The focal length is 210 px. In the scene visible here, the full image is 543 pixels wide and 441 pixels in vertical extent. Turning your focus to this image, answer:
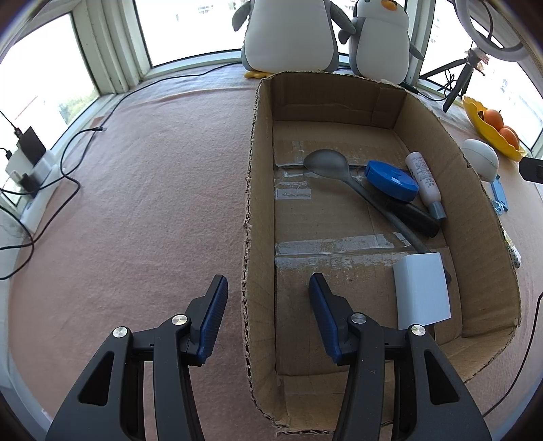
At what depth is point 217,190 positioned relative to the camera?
0.176 m

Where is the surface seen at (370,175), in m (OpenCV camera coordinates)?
(0.079, -0.039, 0.144)

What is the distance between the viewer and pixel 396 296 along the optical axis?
11.6 cm

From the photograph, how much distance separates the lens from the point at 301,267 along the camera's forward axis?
13.6 cm

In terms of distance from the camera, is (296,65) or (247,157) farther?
(296,65)

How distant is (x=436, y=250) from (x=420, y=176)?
0.069m

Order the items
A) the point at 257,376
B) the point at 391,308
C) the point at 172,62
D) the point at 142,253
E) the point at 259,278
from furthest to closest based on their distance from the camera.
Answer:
1. the point at 172,62
2. the point at 142,253
3. the point at 391,308
4. the point at 259,278
5. the point at 257,376

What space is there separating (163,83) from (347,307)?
1.703ft

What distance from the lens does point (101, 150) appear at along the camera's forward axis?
9.23 inches

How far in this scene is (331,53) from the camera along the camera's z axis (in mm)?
265

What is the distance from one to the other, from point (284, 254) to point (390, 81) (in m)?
0.410

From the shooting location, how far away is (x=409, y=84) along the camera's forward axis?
0.315m

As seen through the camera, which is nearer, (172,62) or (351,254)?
(351,254)

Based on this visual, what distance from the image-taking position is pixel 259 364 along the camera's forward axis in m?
0.070

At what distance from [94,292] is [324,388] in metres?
0.196

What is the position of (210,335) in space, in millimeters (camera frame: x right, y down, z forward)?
(-25, 47, 79)

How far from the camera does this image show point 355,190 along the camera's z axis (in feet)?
0.534
